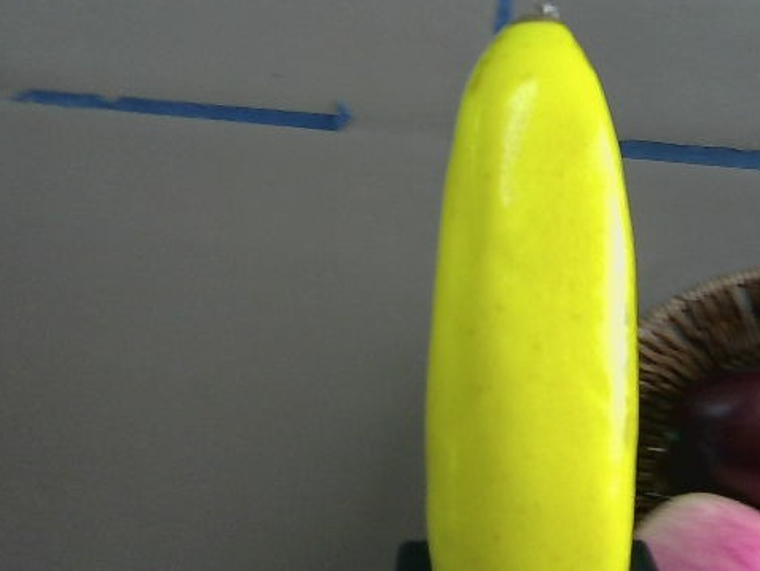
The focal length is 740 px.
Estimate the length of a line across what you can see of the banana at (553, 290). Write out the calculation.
Real size ≈ 3.5 cm
Edges: (435, 290), (634, 290)
Size in the image = 634 - 435 = 199 px
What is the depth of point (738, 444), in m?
0.32
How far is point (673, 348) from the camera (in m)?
0.35
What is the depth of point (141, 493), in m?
0.47
